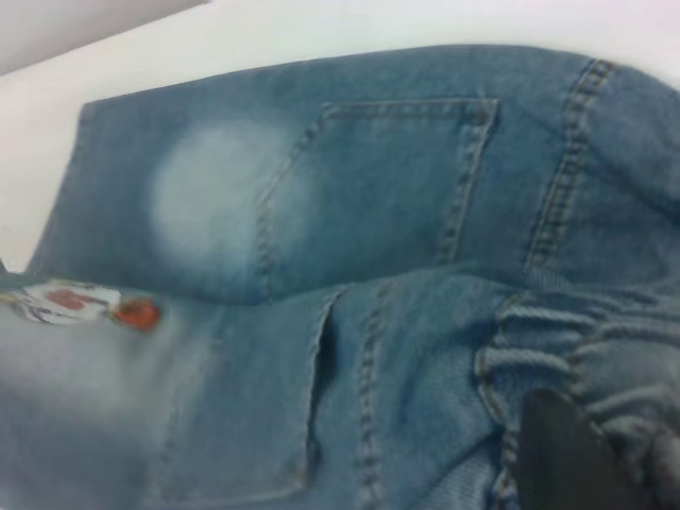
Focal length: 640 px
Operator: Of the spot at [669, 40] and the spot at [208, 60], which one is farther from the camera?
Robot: the spot at [208, 60]
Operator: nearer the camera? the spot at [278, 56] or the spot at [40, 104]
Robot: the spot at [278, 56]
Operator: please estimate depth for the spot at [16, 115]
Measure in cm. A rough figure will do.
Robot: 62 cm
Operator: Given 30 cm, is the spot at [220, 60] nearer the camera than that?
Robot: no
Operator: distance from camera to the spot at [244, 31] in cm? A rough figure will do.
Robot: 43 cm
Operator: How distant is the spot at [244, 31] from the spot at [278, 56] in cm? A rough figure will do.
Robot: 5 cm
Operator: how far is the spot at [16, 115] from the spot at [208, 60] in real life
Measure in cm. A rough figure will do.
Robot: 28 cm
